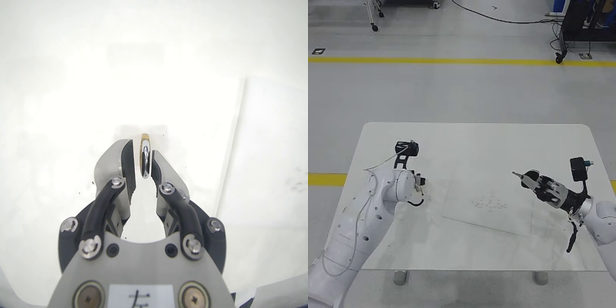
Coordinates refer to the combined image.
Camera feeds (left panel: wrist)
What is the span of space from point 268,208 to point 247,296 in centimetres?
20.1

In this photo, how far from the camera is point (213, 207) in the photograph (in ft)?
0.660

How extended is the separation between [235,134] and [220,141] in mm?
21

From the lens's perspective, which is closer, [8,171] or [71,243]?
[71,243]

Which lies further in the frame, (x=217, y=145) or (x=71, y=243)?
(x=217, y=145)

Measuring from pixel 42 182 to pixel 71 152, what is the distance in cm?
6.2

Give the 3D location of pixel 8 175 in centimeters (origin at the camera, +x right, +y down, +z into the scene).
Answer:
(-20.4, 3.0, 17.3)

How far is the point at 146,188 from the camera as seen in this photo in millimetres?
190

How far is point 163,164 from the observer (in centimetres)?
12.2

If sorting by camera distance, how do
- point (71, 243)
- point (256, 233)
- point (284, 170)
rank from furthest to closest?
1. point (256, 233)
2. point (284, 170)
3. point (71, 243)

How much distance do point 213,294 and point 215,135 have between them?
0.533 feet

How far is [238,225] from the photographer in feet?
0.687

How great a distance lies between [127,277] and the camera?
49 mm

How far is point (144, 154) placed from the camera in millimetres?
126

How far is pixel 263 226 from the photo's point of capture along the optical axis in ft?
0.696

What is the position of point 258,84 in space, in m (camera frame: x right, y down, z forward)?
(0.129, -0.085, 0.172)

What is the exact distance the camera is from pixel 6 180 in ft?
0.571
